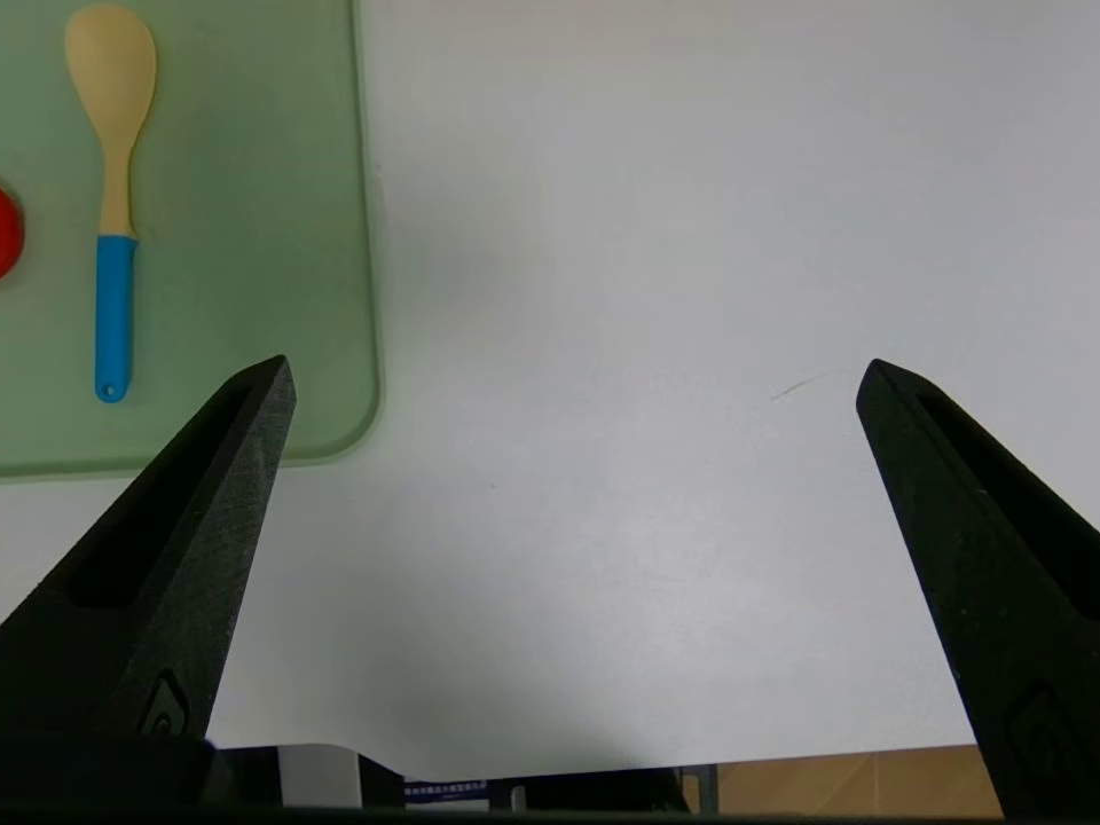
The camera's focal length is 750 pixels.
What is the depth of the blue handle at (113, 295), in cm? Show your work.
True span: about 7.7 cm
Edge pixels: (109, 402), (116, 235)
Span in the image = sqrt((116 - 109)^2 + (402 - 235)^2) = 167 px
Distance = focal length * true span / span in the image = 750 * 7.7 / 167 = 34.6 cm
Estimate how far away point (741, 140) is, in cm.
36.3
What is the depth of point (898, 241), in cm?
36.7
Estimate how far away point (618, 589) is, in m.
0.373
